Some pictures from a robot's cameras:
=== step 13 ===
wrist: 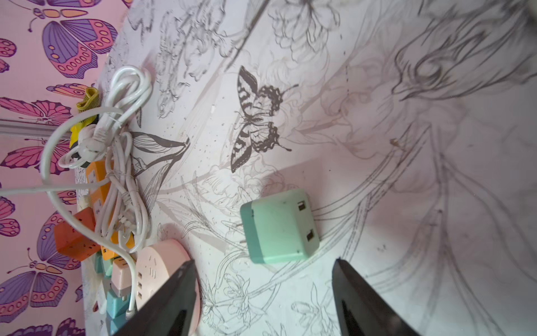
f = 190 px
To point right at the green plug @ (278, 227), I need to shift 0.3 inches to the right and 0.1 inches up.
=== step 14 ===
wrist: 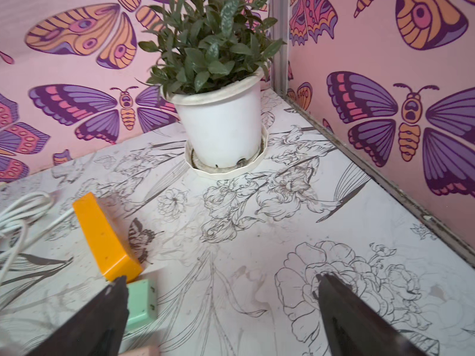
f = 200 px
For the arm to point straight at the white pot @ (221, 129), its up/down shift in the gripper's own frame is 0.3 inches up.
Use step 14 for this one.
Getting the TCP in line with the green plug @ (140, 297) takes 3.7 inches to the left and 4.9 inches down.
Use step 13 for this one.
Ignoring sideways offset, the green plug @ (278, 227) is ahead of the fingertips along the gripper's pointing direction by 1.1 inches.
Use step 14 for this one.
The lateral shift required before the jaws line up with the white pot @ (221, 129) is 0.2 inches to the left.
